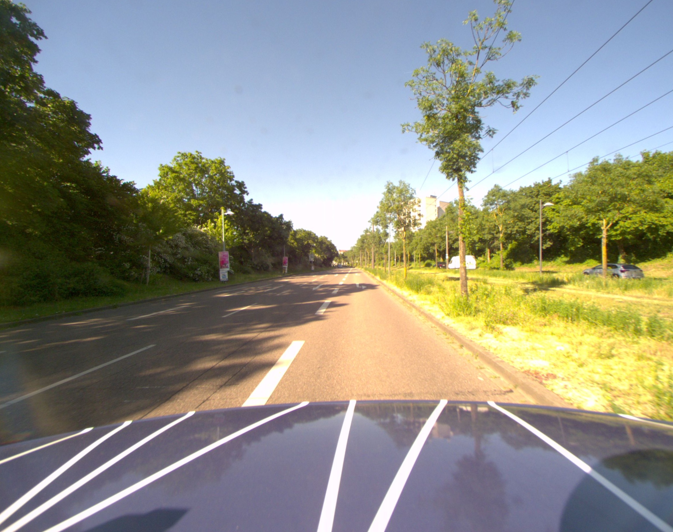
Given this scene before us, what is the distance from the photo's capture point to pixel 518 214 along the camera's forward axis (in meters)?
23.6

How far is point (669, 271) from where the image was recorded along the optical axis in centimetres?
2157

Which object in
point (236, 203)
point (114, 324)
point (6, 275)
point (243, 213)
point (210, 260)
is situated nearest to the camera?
point (114, 324)

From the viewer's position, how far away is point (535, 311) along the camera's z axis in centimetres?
575

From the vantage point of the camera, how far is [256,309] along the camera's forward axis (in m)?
10.9

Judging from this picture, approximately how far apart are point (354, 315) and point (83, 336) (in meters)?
7.33

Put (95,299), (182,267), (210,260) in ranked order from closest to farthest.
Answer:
1. (95,299)
2. (182,267)
3. (210,260)

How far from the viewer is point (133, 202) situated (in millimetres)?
20079

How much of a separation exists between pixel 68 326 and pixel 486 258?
188 feet

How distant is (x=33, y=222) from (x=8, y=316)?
336 cm

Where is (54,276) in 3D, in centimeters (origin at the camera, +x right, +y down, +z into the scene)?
(-1171, 44, 1206)

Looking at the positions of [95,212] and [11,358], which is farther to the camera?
[95,212]

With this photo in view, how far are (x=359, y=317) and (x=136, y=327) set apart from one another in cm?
670

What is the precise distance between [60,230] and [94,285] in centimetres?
487

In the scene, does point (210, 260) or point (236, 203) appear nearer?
point (210, 260)

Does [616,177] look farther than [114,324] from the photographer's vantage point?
Yes

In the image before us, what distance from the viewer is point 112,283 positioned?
14903mm

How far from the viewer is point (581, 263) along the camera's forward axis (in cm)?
3132

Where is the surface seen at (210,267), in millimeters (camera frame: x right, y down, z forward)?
(-11307, 136, 25240)

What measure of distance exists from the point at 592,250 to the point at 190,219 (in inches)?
1898

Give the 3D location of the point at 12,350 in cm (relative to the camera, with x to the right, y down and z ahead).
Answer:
(-722, 190, 653)

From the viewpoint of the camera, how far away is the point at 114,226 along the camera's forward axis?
19027 mm

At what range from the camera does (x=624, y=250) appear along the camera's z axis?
84.7 feet
